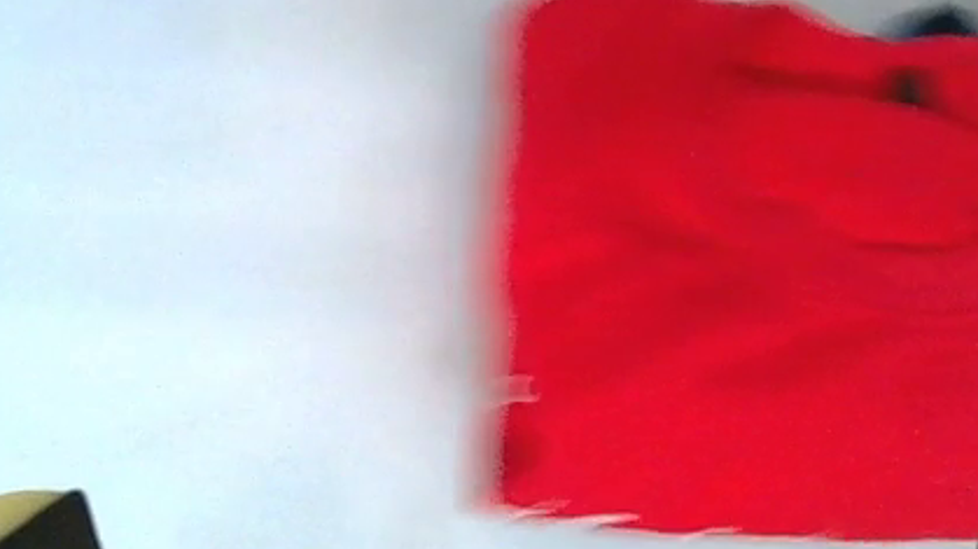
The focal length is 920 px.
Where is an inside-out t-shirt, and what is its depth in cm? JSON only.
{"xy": [832, 262], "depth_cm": 29.0}
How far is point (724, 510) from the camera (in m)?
0.272
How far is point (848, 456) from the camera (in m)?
0.283
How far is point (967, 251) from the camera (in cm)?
30.3
